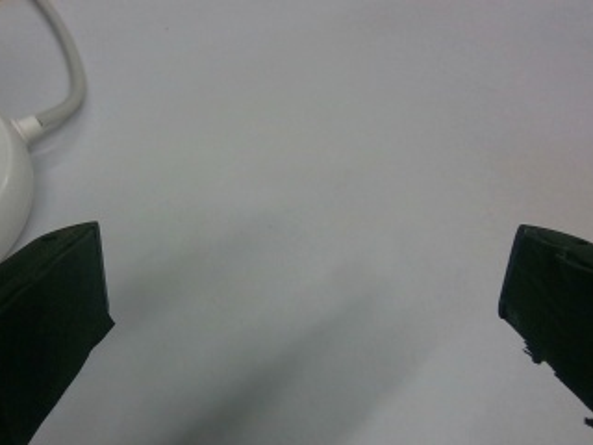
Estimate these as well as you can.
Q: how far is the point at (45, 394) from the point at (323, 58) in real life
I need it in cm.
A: around 27.1cm
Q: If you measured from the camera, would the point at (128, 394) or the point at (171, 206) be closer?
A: the point at (128, 394)
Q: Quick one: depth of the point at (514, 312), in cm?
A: around 8.8cm
